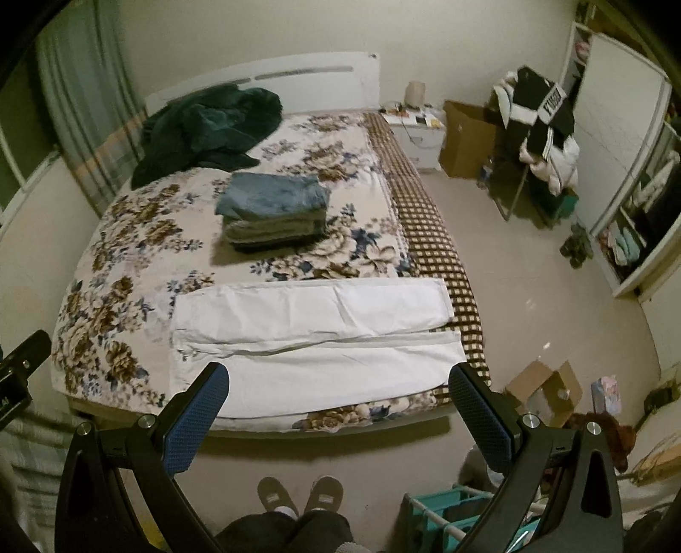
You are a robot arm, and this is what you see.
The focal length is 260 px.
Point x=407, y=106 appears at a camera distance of 168.3 cm.
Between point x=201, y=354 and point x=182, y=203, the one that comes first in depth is point x=201, y=354.
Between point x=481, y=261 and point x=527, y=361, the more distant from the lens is point x=481, y=261.
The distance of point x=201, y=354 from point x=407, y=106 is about 215.7 cm.
